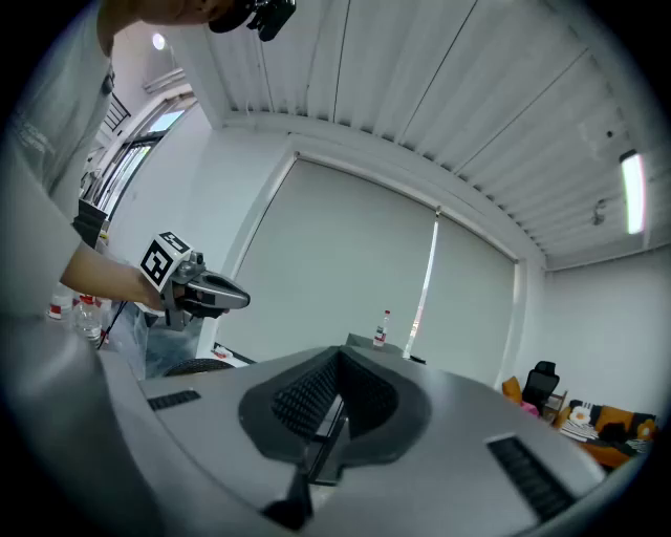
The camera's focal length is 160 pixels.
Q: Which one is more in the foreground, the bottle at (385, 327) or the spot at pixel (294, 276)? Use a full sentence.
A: Between the bottle at (385, 327) and the spot at pixel (294, 276), the lens is nearest to the bottle at (385, 327).
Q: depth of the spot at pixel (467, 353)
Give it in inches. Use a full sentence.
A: The spot at pixel (467, 353) appears at a camera distance of 57.0 in.
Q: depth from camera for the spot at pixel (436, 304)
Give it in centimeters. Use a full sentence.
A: From the lens, the spot at pixel (436, 304) is about 148.6 cm away.
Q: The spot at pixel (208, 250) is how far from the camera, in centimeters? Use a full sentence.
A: Looking through the camera, the spot at pixel (208, 250) is about 109.1 cm away.
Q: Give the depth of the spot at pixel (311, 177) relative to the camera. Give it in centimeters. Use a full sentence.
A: The spot at pixel (311, 177) has a depth from the camera of 153.3 cm.
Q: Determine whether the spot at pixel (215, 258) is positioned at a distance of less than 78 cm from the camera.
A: No.
